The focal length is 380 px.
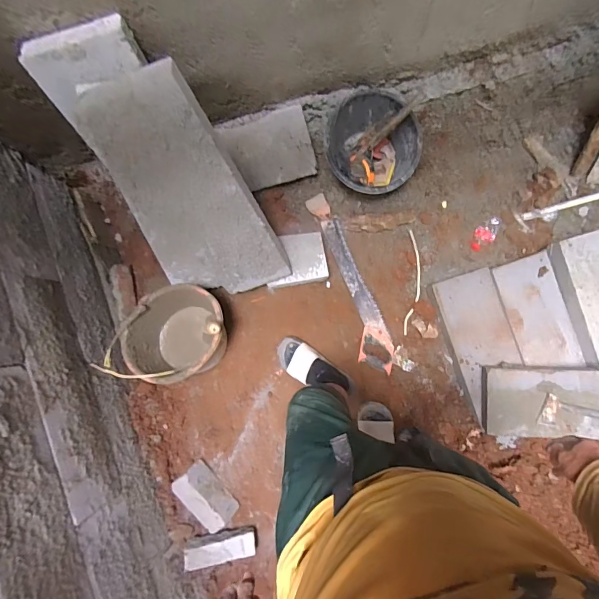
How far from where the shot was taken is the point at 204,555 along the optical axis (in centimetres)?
114.6

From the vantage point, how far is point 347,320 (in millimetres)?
1263

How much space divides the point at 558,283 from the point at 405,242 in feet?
1.653

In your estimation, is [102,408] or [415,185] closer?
[102,408]

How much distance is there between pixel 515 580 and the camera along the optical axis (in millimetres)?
222

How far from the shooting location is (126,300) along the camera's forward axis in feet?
4.355

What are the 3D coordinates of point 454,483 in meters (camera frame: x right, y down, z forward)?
(0.162, 0.192, 0.369)

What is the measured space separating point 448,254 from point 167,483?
1.184 m

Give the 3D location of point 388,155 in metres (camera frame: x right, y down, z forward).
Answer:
(0.300, -0.463, 1.245)

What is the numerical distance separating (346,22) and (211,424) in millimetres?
1182

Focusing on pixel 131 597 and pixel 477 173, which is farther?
pixel 477 173

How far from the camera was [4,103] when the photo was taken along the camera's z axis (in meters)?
1.013

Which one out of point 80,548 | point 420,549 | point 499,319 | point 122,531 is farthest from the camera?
point 499,319

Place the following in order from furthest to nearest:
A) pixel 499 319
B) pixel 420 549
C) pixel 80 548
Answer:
pixel 499 319 → pixel 80 548 → pixel 420 549

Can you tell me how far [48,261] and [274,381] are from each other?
68.8 centimetres

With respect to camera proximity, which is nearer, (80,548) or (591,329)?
(80,548)

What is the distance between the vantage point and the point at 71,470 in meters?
0.947

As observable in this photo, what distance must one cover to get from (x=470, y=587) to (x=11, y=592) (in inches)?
33.15

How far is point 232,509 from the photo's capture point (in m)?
1.187

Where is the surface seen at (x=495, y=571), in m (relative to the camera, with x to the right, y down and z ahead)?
(0.135, 0.188, 0.238)

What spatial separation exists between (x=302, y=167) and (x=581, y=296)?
0.947m

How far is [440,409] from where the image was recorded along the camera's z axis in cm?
115.9

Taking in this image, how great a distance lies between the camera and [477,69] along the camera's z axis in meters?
1.228
